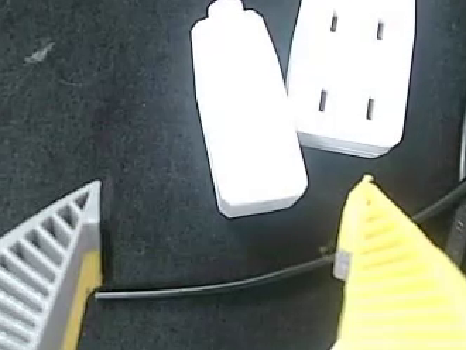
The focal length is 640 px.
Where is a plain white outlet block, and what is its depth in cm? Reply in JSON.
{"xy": [245, 116], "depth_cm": 15.0}
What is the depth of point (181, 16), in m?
0.184
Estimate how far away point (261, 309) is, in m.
0.165
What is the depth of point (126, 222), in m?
0.172
